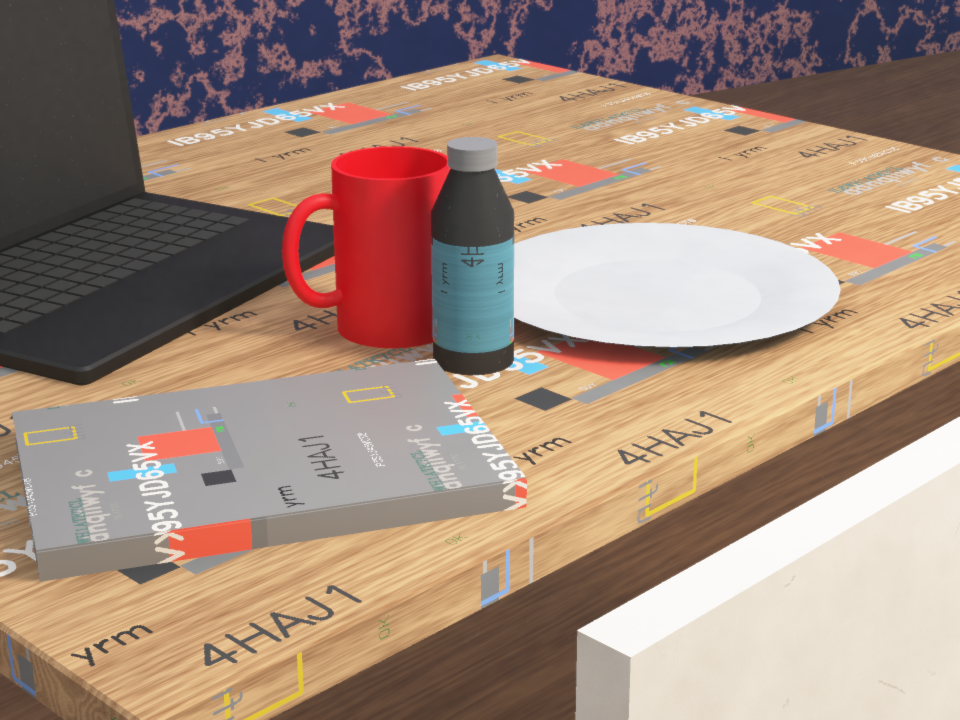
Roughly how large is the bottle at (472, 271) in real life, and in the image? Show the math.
Real size ≈ 14.5 cm
Edge pixels: (472, 137), (472, 374)
Size in the image = 374 − 137 = 237 px
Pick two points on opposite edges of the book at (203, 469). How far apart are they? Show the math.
Real size ≈ 24.9 cm
Edge pixels: (25, 497), (486, 426)
Size in the image = √((486 − 25)² + (497 − 426)²) = 466 px
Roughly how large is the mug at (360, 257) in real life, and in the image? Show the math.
Real size ≈ 12.7 cm
Edge pixels: (352, 341), (371, 148)
Size in the image = √((371 − 352)² + (341 − 148)²) = 194 px
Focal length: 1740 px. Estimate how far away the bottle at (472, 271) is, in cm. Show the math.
Distance = focal length × real size ÷ size in the image = 1740 × 14.5 ÷ 237 = 106.5 cm
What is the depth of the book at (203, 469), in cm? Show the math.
Distance = focal length × real size ÷ size in the image = 1740 × 24.9 ÷ 466 = 93.0 cm
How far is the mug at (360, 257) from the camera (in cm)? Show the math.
Distance = focal length × real size ÷ size in the image = 1740 × 12.7 ÷ 194 = 113.9 cm
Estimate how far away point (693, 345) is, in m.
1.076
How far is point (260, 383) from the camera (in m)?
1.019
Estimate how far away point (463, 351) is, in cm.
106.6
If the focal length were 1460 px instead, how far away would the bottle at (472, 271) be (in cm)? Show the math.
Distance = focal length × real size ÷ size in the image = 1460 × 14.5 ÷ 237 = 89.3 cm
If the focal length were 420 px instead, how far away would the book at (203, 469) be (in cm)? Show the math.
Distance = focal length × real size ÷ size in the image = 420 × 24.9 ÷ 466 = 22.4 cm
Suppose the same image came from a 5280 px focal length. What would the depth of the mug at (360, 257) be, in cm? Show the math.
Distance = focal length × real size ÷ size in the image = 5280 × 12.7 ÷ 194 = 345.6 cm
